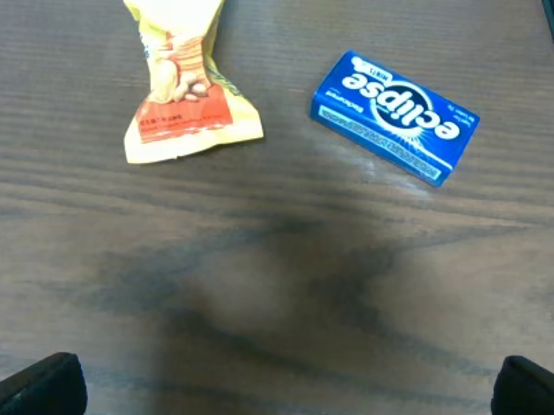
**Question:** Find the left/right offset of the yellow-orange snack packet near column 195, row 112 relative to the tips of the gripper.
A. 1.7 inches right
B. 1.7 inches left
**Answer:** B.

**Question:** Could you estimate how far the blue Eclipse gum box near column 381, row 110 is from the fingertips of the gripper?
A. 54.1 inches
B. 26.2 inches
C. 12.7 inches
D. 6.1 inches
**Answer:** D.

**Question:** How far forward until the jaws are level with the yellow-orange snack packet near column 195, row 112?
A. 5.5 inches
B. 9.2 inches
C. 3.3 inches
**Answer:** A.

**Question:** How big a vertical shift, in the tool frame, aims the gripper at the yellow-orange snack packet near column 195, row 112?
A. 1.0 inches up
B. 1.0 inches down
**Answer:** A.

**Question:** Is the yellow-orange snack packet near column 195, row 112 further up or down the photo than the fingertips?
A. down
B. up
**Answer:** B.

